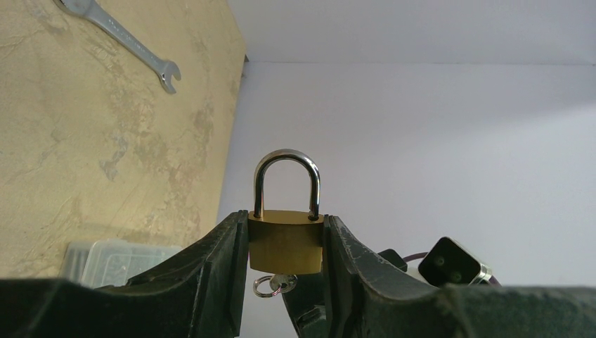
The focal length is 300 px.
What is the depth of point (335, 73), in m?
0.841
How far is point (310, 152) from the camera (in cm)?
77.3
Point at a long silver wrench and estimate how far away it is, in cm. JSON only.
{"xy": [98, 17], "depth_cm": 32.9}
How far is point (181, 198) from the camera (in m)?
0.538
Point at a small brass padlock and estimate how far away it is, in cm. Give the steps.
Pixel: (284, 230)
Opposite edges: (286, 149), (286, 274)
Size in the image = 274 − 149 = 125 px
Real size ≈ 5.8 cm
Distance = focal length × real size ÷ size in the image = 300 × 5.8 ÷ 125 = 13.9 cm
